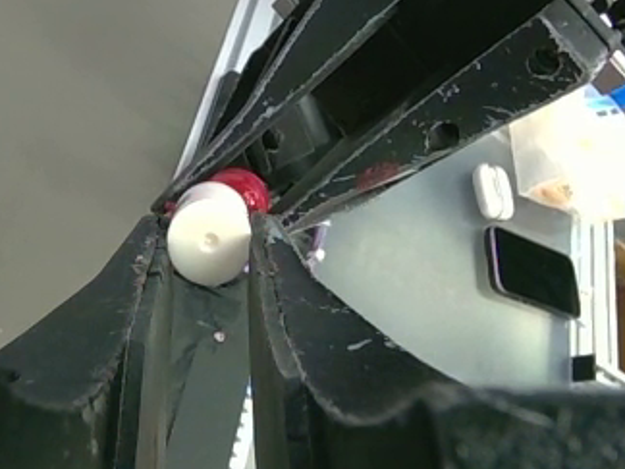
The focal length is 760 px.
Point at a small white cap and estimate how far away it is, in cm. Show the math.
Location: (209, 222)
Edge pixels: (168, 234), (249, 234)
Apparent size = 249 - 168 = 81 px
True size ≈ 1.4 cm
Depth = focal length × true size / apparent size = 760 × 1.4 / 81 = 13.1 cm
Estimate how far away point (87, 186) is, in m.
0.56
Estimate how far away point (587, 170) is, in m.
0.86
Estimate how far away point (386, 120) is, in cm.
20.7
